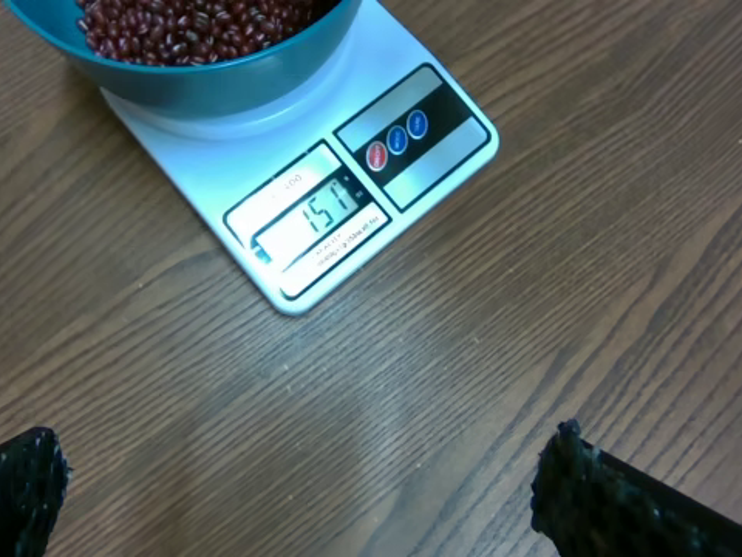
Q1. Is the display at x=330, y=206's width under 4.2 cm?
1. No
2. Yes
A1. 2

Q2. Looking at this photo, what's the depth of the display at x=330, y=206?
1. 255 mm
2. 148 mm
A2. 1

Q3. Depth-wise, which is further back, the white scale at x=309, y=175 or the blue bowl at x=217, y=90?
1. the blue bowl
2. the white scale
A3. 2

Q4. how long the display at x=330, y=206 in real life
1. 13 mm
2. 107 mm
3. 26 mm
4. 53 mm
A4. 4

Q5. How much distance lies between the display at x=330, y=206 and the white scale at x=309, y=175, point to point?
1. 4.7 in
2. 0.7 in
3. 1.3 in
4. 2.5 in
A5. 2

